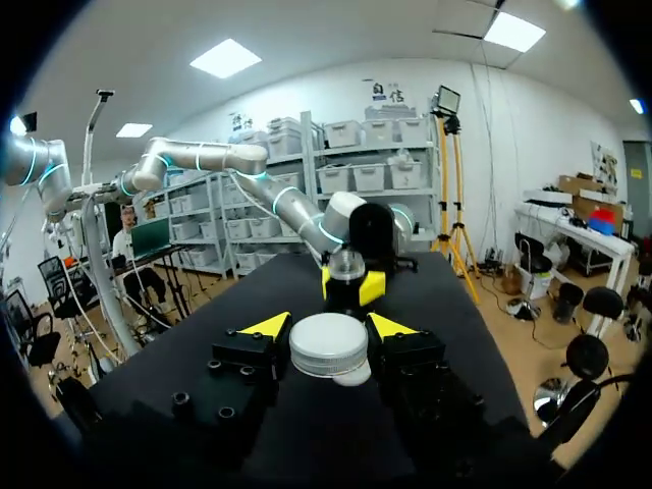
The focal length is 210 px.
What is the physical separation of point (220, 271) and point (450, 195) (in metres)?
2.853

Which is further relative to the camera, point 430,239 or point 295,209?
point 430,239

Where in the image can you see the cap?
(328, 344)

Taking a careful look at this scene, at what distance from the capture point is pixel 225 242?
253.8cm

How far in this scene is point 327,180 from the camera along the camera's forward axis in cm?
187.1

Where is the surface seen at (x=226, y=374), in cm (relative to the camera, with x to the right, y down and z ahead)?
(-3.8, 4.8, 6.1)

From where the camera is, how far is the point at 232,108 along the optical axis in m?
2.379

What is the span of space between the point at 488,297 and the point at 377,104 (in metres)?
2.212

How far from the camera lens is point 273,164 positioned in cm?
206.4

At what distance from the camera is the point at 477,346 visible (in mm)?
274

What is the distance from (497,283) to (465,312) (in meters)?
1.891

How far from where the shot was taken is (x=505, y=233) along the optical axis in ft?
5.896

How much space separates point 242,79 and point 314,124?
1337mm

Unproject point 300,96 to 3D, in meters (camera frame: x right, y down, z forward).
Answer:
(-0.373, -1.750, 2.112)

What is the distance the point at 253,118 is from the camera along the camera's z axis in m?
2.346

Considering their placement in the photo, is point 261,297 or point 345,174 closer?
point 261,297

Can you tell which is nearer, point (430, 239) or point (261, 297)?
point (261, 297)

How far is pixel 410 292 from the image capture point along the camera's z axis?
0.503m
